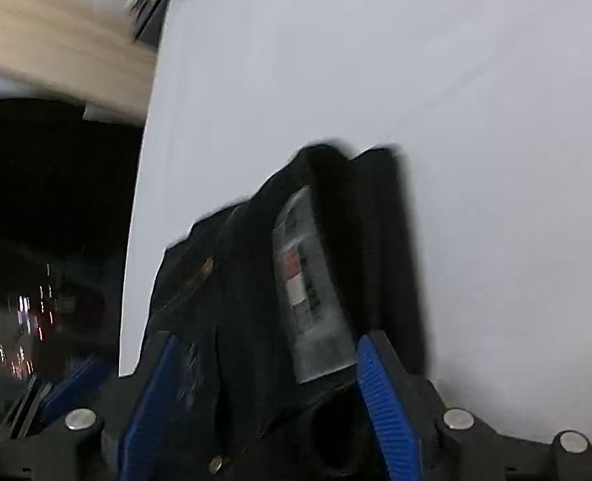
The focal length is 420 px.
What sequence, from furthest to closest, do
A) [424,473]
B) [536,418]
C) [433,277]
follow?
1. [433,277]
2. [536,418]
3. [424,473]

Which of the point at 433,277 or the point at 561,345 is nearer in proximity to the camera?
the point at 561,345

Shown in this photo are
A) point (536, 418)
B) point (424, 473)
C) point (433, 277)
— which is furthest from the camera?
point (433, 277)

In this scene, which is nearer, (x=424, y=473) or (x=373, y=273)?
(x=424, y=473)

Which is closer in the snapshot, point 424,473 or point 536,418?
point 424,473

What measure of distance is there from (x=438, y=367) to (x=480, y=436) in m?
0.100

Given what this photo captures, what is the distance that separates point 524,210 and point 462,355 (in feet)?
0.215

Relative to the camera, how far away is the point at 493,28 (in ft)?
0.612

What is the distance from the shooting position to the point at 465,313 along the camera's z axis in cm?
16.7

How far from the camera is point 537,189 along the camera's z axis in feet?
0.500

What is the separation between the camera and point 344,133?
0.265 metres

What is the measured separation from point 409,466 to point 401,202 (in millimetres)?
155

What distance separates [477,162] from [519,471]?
0.146 metres

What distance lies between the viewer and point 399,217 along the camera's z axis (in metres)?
0.206

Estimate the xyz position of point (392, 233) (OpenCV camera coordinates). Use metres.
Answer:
(0.048, -0.003, 0.204)

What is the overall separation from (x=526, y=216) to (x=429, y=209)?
0.053 m

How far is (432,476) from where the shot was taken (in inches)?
2.69

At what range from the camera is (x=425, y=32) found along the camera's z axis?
226 millimetres

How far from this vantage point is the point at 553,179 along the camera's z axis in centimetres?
14.7

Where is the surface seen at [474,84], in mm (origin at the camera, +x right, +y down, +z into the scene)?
(94, -80, 191)

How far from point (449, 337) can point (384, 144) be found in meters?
0.118

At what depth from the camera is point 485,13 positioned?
0.192 m

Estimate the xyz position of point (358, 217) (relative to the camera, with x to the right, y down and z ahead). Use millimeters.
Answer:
(33, -12, 217)
